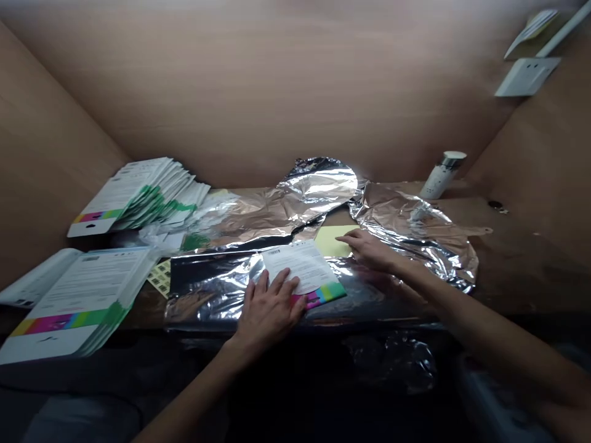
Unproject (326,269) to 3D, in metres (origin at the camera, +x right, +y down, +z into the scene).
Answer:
(0.071, 0.145, 0.434)

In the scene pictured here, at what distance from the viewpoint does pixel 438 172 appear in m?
0.52

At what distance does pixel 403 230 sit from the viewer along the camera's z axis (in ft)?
1.66

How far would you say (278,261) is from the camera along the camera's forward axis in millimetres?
467

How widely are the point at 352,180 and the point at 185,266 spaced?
554 millimetres

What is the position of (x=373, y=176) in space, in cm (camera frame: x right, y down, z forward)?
(30.0, -22.9, 70.7)

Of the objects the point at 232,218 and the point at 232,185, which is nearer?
the point at 232,218

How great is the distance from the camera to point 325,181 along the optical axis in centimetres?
67.2

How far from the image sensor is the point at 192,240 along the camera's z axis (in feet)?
1.83

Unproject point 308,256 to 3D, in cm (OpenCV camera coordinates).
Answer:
(3.4, 11.2, 46.4)

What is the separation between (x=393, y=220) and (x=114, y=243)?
0.77m

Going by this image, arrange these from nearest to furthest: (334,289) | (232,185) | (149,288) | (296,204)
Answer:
(334,289)
(149,288)
(296,204)
(232,185)

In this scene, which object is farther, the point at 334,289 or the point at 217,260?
the point at 217,260

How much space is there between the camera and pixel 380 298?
0.36m

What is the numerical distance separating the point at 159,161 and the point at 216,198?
200 millimetres

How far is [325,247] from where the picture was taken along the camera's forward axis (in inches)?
19.35

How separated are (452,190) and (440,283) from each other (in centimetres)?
53.6

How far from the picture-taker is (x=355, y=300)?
0.37 m

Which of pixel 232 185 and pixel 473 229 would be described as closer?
pixel 473 229

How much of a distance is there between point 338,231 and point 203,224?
40.4 cm

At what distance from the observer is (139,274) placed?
474 mm

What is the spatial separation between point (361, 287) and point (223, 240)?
1.237 feet

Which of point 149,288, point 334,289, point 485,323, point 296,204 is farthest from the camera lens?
point 296,204
